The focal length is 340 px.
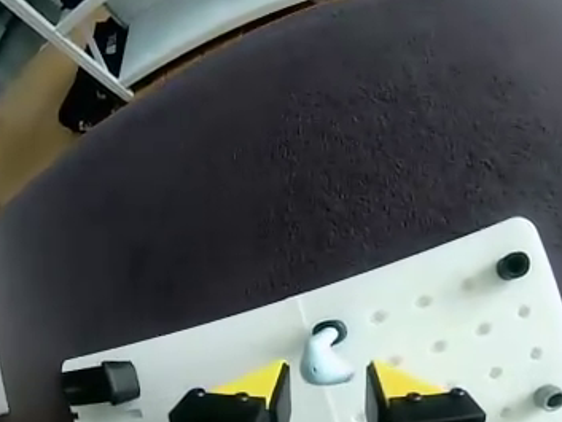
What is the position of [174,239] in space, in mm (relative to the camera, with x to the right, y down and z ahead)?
(-62, 15, 187)

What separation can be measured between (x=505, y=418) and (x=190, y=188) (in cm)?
19.9

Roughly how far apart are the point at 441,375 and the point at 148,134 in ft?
0.745

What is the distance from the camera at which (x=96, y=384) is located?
147 mm

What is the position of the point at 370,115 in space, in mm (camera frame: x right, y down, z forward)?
(45, -51, 167)

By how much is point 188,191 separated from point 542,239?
188 mm

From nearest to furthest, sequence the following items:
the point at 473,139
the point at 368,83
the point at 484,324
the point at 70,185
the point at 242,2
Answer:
the point at 484,324 → the point at 473,139 → the point at 368,83 → the point at 70,185 → the point at 242,2

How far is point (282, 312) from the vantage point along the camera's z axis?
0.144m

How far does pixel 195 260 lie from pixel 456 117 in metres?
0.156

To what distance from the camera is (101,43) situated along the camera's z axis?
4.470 ft

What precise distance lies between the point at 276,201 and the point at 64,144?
77.32 inches

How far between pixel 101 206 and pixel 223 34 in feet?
4.320

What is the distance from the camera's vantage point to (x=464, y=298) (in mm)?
119

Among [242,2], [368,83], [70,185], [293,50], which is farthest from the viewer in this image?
[242,2]

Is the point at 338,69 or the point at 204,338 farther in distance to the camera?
the point at 338,69

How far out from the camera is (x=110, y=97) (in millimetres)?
1348

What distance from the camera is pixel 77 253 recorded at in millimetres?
218

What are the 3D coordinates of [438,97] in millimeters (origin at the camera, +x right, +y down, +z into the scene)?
(80, -62, 157)

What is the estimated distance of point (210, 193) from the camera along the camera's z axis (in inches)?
7.33

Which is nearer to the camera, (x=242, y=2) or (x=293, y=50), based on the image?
(x=293, y=50)

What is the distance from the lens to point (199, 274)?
17.4cm

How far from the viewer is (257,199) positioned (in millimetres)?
174

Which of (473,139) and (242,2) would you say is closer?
(473,139)
